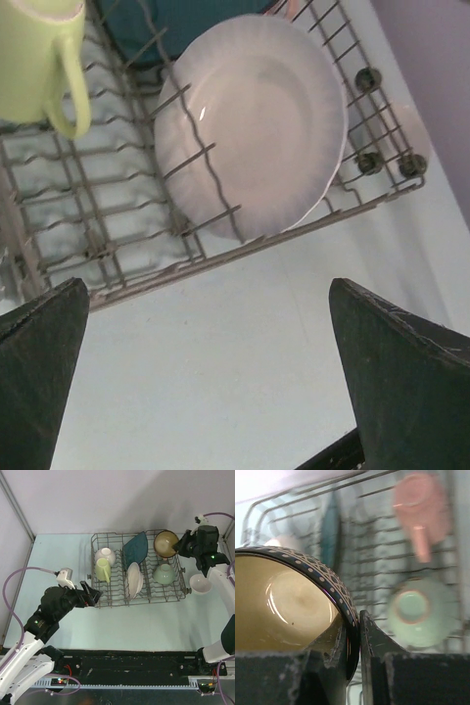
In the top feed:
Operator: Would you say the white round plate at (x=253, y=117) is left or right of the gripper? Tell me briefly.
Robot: Right, no doubt.
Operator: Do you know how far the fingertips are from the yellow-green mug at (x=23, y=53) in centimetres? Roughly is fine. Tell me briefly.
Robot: Around 23 cm, I'd say.
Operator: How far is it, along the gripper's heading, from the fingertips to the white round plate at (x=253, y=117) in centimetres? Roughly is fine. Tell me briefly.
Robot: Estimated 22 cm.
